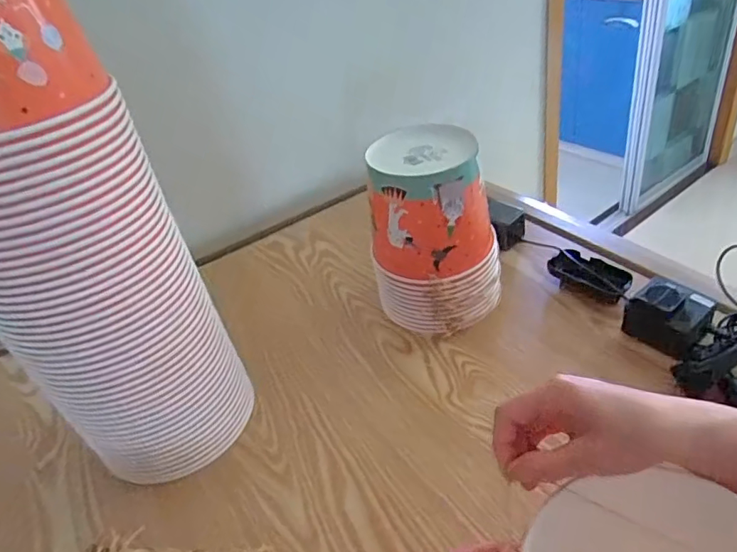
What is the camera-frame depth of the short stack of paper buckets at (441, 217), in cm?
64.9
